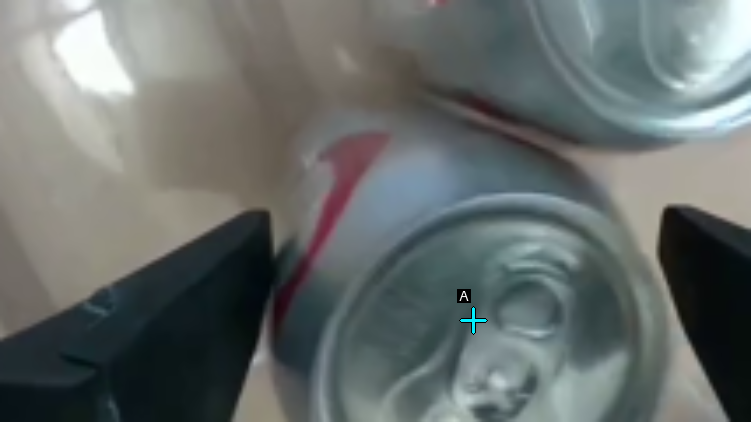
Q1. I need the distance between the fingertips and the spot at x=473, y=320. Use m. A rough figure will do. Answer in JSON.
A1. {"result_m": 0.02}

